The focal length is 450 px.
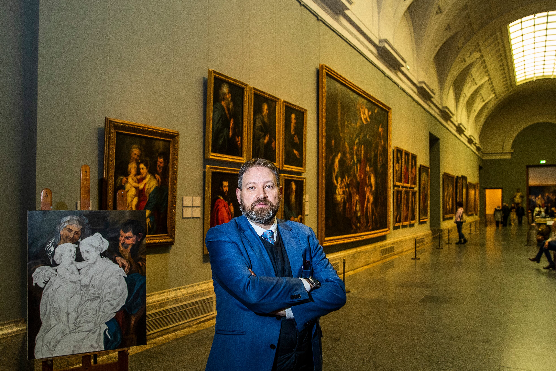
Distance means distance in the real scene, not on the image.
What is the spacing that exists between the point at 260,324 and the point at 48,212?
2.12 m

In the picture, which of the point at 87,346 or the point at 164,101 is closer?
the point at 87,346

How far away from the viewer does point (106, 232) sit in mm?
3534

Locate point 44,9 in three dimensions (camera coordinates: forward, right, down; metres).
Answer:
(4.39, -2.32, -1.74)

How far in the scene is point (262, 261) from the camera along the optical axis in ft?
7.14

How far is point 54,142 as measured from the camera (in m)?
4.46

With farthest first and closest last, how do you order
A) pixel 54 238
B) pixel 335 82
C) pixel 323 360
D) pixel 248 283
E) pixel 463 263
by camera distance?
pixel 463 263 > pixel 335 82 > pixel 323 360 > pixel 54 238 > pixel 248 283

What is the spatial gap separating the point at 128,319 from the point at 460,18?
19.7 meters

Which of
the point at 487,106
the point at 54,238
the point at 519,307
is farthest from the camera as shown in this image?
the point at 487,106

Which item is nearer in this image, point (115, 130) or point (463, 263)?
point (115, 130)

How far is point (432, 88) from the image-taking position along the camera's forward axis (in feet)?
68.1

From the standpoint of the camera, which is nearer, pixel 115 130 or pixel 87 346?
pixel 87 346

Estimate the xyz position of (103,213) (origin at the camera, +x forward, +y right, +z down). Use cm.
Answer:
(354, -141, 23)

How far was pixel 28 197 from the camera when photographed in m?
4.31

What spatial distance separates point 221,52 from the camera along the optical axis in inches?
273

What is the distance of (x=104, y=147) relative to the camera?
4.94 m

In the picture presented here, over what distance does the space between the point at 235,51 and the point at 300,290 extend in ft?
19.5

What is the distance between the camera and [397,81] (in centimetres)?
1628

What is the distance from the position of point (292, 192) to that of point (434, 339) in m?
3.86

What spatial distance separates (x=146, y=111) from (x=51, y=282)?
2784mm

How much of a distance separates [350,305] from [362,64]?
768cm

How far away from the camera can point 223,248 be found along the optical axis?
211 centimetres

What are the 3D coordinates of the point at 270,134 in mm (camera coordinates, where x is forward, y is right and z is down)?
(7982, -137, -916)
